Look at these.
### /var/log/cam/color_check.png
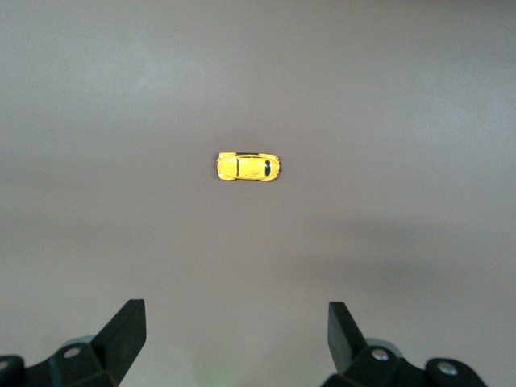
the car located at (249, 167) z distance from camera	52 cm.
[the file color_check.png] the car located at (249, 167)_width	4 cm.
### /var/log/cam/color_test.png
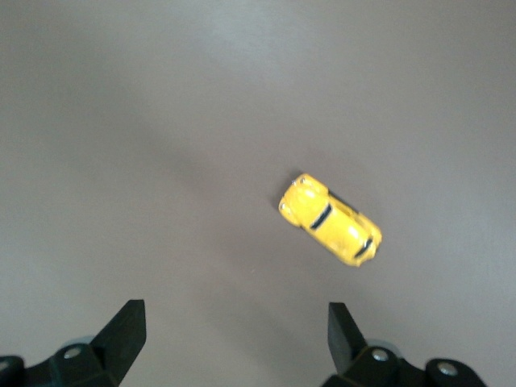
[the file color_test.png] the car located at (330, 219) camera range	28 cm.
